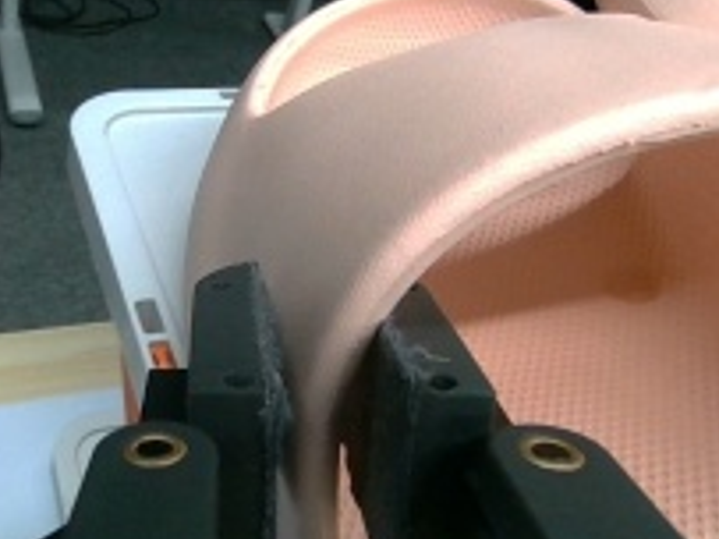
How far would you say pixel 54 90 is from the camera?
1660mm

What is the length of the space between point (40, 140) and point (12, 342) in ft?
4.256

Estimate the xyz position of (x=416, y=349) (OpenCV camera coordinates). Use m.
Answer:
(0.006, 0.009, 0.086)

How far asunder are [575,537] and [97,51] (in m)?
1.962

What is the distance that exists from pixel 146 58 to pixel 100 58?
117 millimetres

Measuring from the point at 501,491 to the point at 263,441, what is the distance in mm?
23

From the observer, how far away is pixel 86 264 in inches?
52.41

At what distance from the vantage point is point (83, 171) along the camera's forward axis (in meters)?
0.188

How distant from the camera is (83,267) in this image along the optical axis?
132.3cm

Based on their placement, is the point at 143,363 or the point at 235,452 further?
the point at 143,363

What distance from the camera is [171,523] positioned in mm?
61

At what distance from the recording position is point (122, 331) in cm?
16.0

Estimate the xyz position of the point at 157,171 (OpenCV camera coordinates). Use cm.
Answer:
(-5.2, -2.5, 19.4)

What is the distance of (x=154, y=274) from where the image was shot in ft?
0.545

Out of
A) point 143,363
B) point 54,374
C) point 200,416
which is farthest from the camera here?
point 54,374

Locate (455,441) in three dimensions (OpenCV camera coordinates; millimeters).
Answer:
(9, 17, 78)

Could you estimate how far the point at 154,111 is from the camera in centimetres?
21.5

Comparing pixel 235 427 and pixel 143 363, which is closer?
pixel 235 427

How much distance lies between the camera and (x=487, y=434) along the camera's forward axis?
0.079m

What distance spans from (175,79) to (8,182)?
56.3cm

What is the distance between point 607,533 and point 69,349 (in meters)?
0.350

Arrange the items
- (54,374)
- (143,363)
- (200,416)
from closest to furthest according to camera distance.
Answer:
(200,416)
(143,363)
(54,374)

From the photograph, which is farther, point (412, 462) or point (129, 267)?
point (129, 267)
